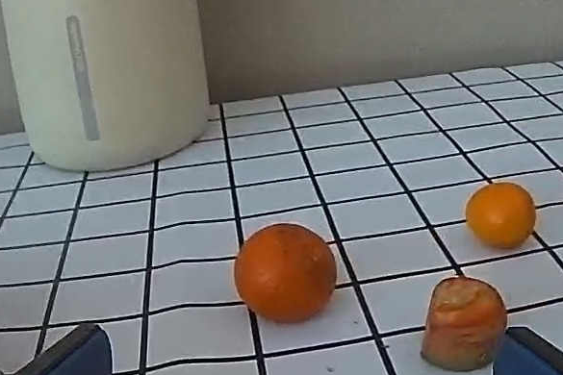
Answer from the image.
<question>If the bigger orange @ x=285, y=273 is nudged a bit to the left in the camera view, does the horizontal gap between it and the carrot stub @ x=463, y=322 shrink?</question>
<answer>No</answer>
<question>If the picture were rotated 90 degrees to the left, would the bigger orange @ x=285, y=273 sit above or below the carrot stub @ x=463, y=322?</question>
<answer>Below</answer>
